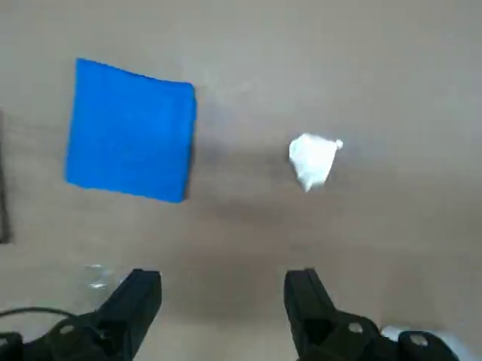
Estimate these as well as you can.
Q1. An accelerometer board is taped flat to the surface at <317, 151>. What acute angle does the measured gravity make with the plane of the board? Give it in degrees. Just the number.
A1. 74

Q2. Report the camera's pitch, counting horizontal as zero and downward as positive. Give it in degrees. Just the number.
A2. 78

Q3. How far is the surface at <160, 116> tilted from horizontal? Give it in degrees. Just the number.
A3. 4

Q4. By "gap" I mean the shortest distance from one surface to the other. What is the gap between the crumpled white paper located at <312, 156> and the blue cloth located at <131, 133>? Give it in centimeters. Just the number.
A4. 14.9

